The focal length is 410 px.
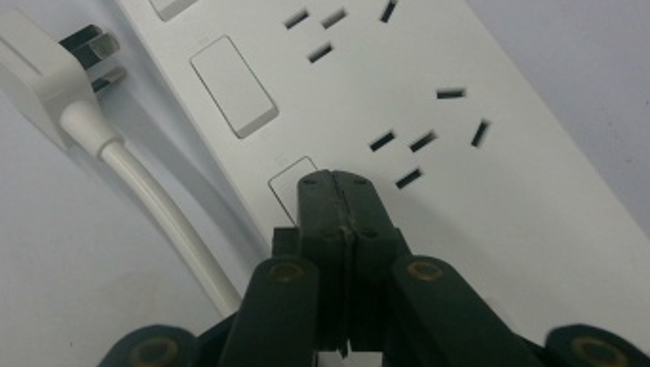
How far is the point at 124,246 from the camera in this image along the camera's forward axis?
14.0 cm

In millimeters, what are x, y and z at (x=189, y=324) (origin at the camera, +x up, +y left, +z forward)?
(-48, 46, 137)

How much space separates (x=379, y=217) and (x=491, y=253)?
47mm

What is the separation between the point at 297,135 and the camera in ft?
0.385

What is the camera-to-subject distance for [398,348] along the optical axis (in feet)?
0.234

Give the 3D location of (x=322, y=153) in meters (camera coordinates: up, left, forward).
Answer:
(0.009, 0.001, 0.117)

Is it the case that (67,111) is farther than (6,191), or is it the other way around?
(6,191)

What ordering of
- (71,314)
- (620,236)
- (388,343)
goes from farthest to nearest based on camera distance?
1. (71,314)
2. (620,236)
3. (388,343)

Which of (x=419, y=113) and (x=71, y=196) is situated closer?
(x=419, y=113)

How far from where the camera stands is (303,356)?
0.173 ft

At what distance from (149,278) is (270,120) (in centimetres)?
7.2

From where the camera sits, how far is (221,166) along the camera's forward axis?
11.8 cm

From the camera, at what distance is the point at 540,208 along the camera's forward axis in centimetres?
11.4

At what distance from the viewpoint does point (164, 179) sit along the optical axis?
0.142m

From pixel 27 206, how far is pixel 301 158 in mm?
106

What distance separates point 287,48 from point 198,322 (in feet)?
0.309

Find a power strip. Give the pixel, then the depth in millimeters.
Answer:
(502,191), 114 millimeters

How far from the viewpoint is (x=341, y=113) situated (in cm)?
11.8
